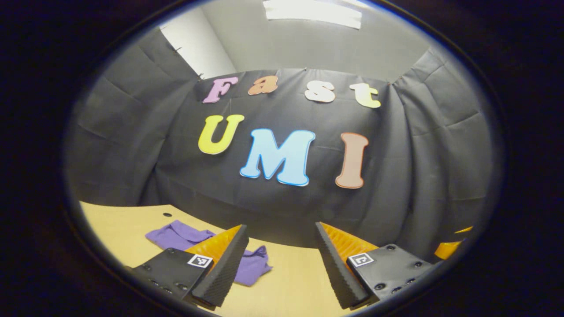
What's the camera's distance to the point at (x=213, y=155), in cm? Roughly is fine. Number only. 86
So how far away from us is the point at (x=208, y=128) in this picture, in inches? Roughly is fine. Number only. 38
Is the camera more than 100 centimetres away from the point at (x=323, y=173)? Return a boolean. False
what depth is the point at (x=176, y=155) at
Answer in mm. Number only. 926
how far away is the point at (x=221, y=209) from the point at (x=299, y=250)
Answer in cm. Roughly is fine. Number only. 50
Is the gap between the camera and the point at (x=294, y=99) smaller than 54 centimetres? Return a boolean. False
